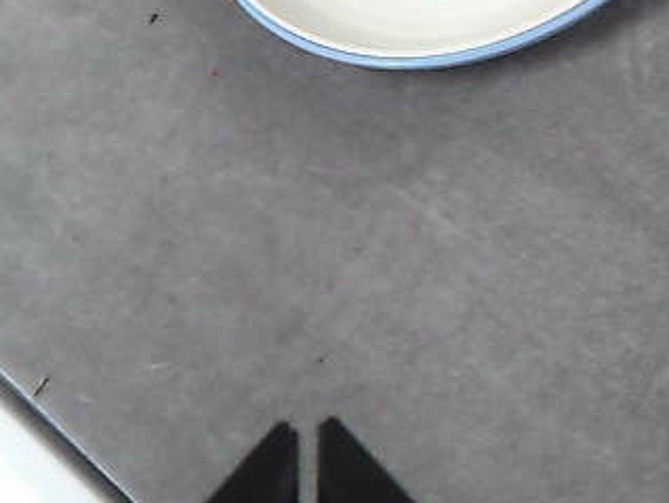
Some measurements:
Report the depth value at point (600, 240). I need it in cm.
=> 31.0
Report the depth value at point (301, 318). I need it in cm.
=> 33.7
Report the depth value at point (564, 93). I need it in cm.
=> 32.8
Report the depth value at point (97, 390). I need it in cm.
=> 35.5
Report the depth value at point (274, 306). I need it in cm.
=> 34.1
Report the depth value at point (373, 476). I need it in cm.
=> 10.6
